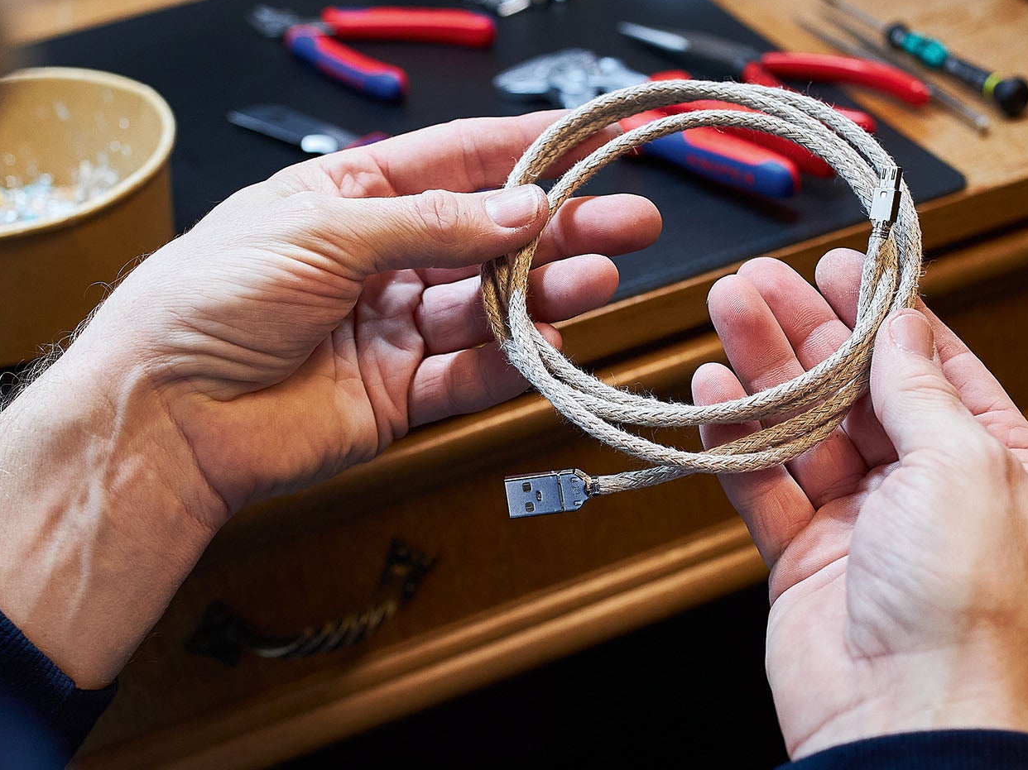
how wide would u say the braided fabric cable sleeve at (x=773, y=404) is
a. 1.8 cm
b. 12.7 cm
c. 6.6 cm
d. 3.4 cm
=> b.
How much length does the red-handled pliers at (x=785, y=67) have?
a. 13.0 cm
b. 79.4 cm
c. 43.5 cm
d. 23.8 cm
=> a.
In this picture, how far from the camera is the braided fabric cable sleeve at (x=773, y=404)?
a. 39.6 cm
b. 69.4 cm
c. 121.4 cm
d. 22.6 cm
=> a.
Need the closer of the small wooden bowl and the screwdriver at (x=943, y=59) to the camera.
a. the small wooden bowl
b. the screwdriver
=> a.
